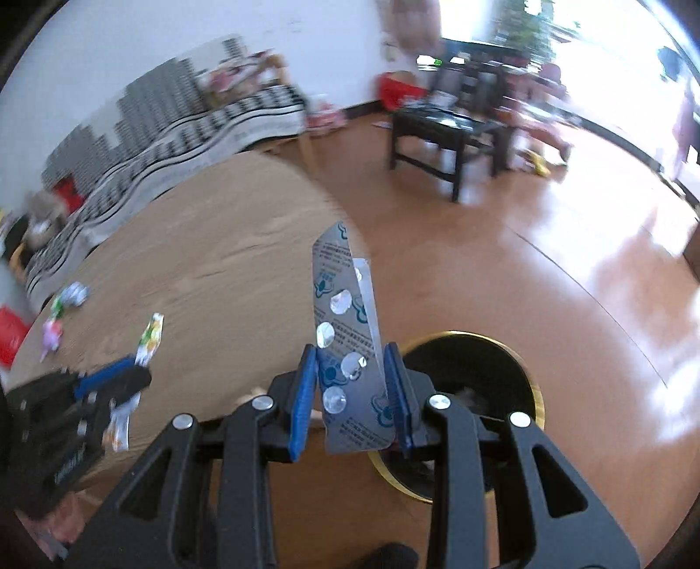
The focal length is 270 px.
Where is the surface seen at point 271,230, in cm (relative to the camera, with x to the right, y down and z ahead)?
(-8.8, -6.3, 28.5)

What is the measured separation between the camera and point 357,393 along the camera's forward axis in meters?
0.104

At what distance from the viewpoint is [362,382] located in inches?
4.10

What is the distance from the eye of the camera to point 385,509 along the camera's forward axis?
41.0 cm

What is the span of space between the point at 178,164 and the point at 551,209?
1.499m

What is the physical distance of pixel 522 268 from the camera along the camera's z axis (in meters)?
0.719

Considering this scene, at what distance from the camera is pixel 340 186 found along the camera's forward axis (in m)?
1.151

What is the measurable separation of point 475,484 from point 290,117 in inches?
45.73

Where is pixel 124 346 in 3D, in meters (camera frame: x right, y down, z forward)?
(-0.261, 0.069, 0.220)

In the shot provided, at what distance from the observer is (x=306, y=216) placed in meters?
0.289

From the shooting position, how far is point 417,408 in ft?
0.251

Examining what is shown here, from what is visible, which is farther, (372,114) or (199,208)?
(372,114)

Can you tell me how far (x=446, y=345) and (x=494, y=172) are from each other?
1.010 meters

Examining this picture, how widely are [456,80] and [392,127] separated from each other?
445 millimetres

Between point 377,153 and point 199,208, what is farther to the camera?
point 377,153

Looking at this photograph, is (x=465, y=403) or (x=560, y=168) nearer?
(x=465, y=403)

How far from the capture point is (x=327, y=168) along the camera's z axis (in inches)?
50.51

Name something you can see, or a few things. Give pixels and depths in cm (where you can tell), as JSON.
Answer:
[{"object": "black low table", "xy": [450, 131], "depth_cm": 80.2}, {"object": "bin", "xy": [476, 363], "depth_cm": 40.5}, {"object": "yellow-green wrapper", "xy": [151, 339], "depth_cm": 14.2}, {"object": "glossy wooden floor", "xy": [568, 271], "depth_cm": 67.3}, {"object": "bent silver blister pack", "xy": [345, 337], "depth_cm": 11.4}, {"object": "crumpled bluish wad", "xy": [74, 293]}]
